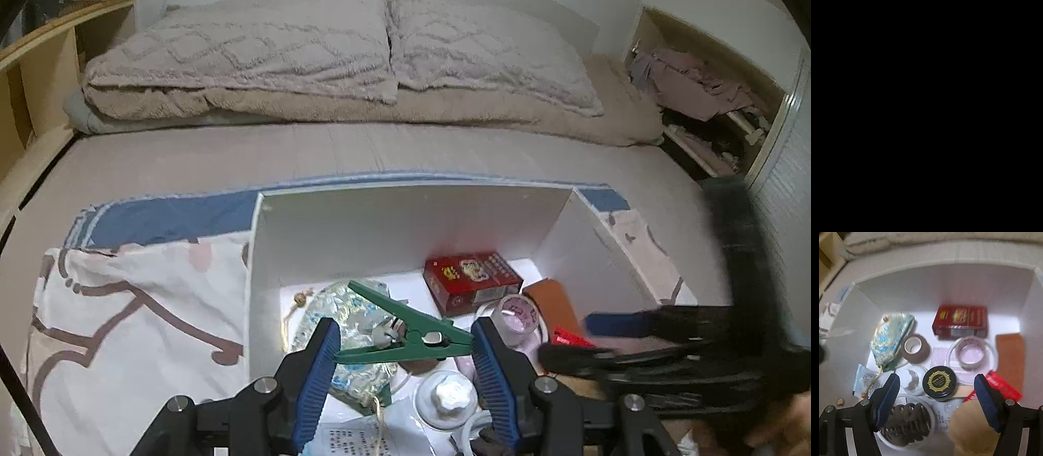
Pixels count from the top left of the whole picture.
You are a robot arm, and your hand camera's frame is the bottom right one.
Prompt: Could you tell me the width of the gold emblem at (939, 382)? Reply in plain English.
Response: Width-wise, the gold emblem at (939, 382) comes in at 3.0 centimeters.

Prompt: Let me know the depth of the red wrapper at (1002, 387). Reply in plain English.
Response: The depth at the red wrapper at (1002, 387) is 14.3 centimeters.

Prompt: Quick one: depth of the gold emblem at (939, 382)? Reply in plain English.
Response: The gold emblem at (939, 382) is at a depth of 16.7 centimeters.

